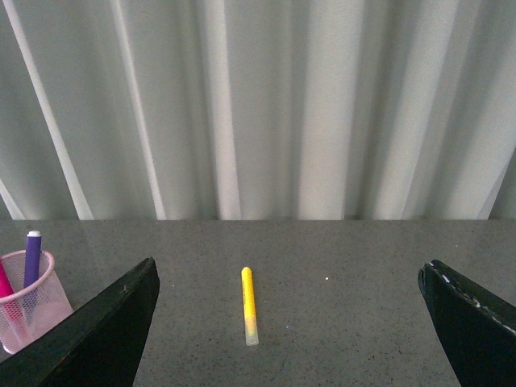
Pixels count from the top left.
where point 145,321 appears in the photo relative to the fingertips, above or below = Below.
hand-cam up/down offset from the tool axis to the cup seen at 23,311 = 22.0 centimetres down.
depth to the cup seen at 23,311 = 35.7 centimetres.
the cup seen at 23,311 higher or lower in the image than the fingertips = Lower.
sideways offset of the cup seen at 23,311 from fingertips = 27.2 centimetres to the left.
